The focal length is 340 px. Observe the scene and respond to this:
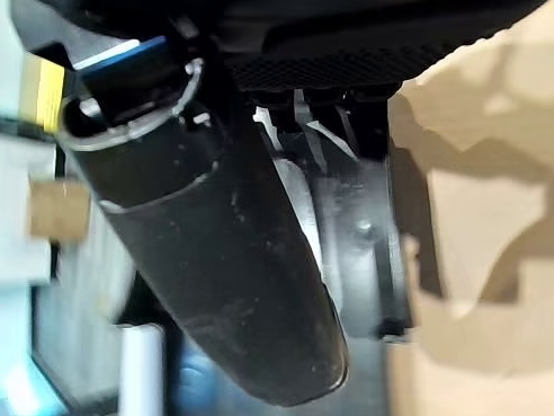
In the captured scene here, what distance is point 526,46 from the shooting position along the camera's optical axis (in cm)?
13.5

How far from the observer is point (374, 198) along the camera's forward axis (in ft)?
0.514

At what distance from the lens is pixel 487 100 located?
0.141m

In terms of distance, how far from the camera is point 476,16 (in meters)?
0.047

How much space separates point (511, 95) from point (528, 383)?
11.2 centimetres

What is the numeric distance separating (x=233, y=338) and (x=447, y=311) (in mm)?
102

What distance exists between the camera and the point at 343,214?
0.164m

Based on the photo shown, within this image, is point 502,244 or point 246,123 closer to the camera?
point 246,123

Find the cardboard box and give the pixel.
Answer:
(521, 209)

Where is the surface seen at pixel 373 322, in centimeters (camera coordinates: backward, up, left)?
(-14.9, -5.1, -4.3)

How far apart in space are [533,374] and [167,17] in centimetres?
15.4

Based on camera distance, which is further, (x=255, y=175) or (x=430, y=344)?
(x=430, y=344)

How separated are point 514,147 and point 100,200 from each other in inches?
5.78

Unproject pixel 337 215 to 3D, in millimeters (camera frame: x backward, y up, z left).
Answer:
(-165, -4, -30)

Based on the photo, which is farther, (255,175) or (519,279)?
(519,279)

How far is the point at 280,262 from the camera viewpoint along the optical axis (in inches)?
2.81

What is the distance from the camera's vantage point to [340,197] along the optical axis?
0.166 m

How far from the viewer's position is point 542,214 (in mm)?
123
